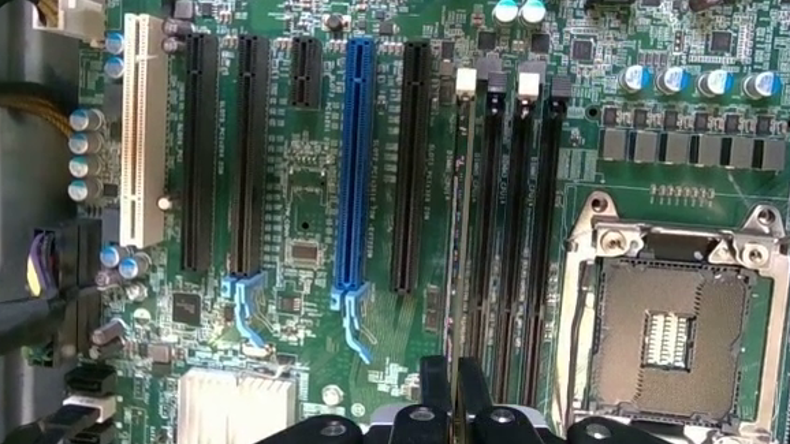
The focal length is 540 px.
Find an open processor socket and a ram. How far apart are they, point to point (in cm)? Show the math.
Open processor socket: at (675, 335), depth: about 19.2 cm
Ram: at (458, 247), depth: about 19.8 cm
Difference across the image: about 8.3 cm
Depth difference = 19.8 - 19.2 = 0.6 cm
Total distance = sqrt(difference across the image^2 + depth difference^2) = sqrt(8.3^2 + 0.6^2) = 8.3 cm
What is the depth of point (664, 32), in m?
0.186
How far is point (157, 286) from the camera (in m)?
0.216
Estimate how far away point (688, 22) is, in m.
0.185
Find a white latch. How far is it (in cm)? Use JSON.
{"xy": [466, 84], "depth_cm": 17.7}
